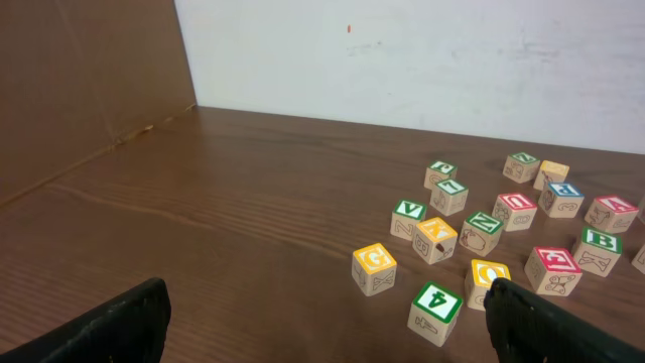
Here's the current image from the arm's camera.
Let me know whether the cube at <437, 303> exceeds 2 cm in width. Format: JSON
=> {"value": true}
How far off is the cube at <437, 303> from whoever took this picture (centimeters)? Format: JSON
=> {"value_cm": 25.3}
